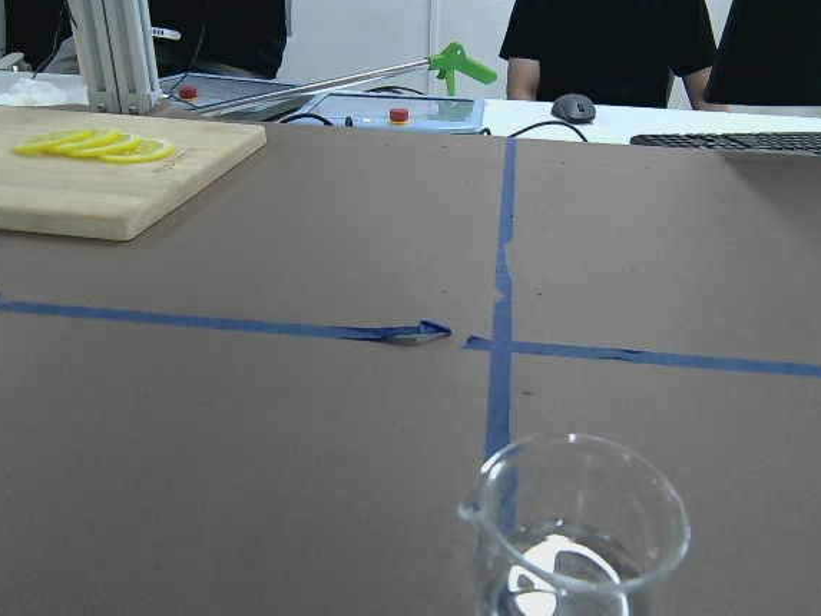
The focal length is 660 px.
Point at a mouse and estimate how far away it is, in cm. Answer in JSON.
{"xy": [575, 108], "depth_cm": 119.8}
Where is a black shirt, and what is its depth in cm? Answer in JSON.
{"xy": [608, 42], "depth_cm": 161.9}
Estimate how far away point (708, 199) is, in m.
0.542
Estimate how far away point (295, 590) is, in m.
0.201
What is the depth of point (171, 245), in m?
0.418
